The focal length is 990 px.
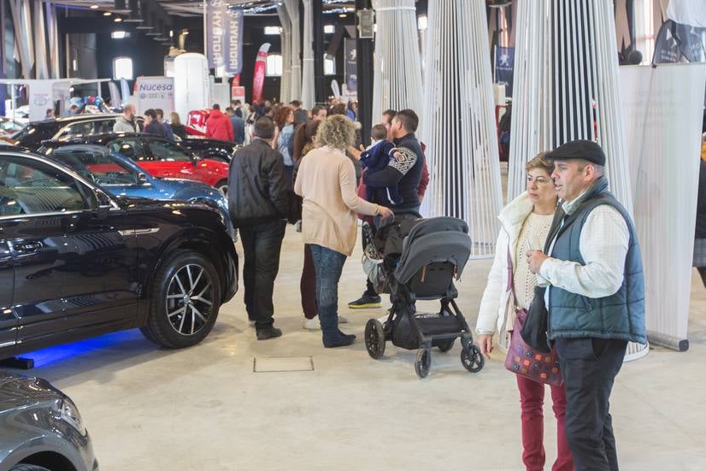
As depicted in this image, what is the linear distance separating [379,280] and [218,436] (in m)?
2.09

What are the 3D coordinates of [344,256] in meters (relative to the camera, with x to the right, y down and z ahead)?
(-0.06, 0.16, 7.49)

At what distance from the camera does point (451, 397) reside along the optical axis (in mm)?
6354

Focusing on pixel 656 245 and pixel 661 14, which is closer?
pixel 656 245

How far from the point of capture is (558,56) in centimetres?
710

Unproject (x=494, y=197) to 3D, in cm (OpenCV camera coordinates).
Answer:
(159, -44, 1120)

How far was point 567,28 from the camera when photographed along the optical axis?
23.2 ft

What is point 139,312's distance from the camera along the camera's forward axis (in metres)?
7.09

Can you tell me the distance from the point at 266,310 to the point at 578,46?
3.14 m

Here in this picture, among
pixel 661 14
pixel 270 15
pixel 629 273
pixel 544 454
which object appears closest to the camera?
pixel 629 273

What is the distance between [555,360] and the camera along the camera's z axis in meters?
4.24

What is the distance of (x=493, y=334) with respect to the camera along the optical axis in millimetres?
4587

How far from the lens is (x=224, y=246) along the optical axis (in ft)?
25.2

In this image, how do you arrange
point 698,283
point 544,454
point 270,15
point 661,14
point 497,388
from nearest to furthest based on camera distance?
point 544,454
point 497,388
point 698,283
point 661,14
point 270,15

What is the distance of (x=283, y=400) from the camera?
631 cm

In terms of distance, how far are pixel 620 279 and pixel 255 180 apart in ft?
14.1

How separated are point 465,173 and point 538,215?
6.79m

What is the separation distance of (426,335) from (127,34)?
68.1 m

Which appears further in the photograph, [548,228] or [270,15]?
[270,15]

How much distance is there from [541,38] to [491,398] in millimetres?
2635

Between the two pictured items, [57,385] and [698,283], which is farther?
[698,283]

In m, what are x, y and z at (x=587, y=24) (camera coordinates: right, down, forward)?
(1.67, -1.51, 7.06)

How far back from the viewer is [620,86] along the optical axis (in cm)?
732
